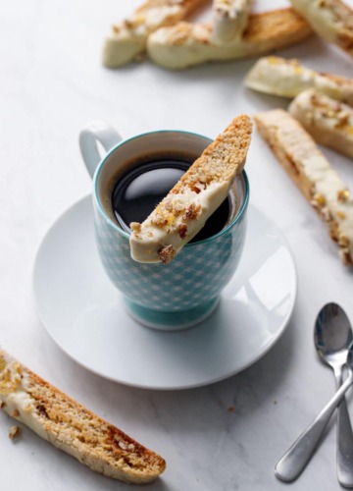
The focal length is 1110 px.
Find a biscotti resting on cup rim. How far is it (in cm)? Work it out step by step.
Position in the image: (192, 195)
Opposite edges: (141, 260), (251, 123)
Size in pixels = √((251 - 141)² + (260 - 123)²) = 176 px
True size ≈ 8.5 cm
Distance from the camera = focal length · true size / size in pixels = 1110 · 8.5 / 176 = 53.6 cm
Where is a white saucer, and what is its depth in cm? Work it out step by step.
Position in the image: (145, 348)
Opposite edges: (35, 300), (288, 318)
Size in pixels = √((288 - 35)² + (318 - 300)²) = 254 px
True size ≈ 13.7 cm
Distance from the camera = focal length · true size / size in pixels = 1110 · 13.7 / 254 = 59.9 cm
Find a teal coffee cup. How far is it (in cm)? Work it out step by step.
Position in the image: (191, 263)
Opposite edges: (105, 124), (199, 322)
Size in pixels = √((199 - 105)² + (322 - 124)²) = 219 px
True size ≈ 11.3 cm
Distance from the camera = focal length · true size / size in pixels = 1110 · 11.3 / 219 = 57.3 cm
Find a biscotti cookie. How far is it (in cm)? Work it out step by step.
Position in the image: (206, 50)
Opposite edges: (149, 52), (308, 27)
Size in pixels = √((308 - 149)² + (52 - 27)²) = 161 px
True size ≈ 11.1 cm
Distance from the camera = focal length · true size / size in pixels = 1110 · 11.1 / 161 = 76.5 cm
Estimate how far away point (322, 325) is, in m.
0.616
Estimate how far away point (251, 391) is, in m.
0.598
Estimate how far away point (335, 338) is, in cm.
61.1
